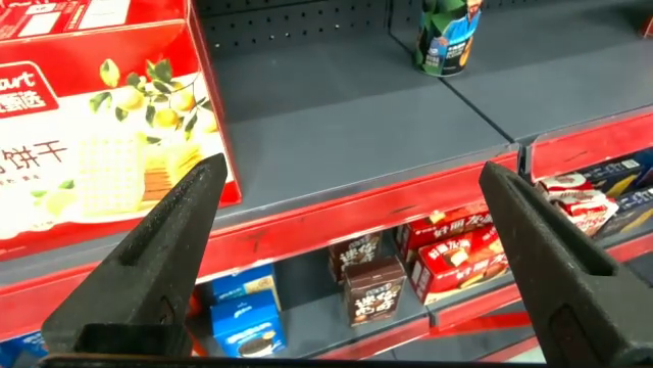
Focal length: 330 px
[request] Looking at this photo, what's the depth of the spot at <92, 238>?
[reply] 259 mm or so.
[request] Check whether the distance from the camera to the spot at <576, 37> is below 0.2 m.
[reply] no
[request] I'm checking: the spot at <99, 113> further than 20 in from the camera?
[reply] no
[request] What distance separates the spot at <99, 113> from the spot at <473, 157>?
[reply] roughly 300 mm
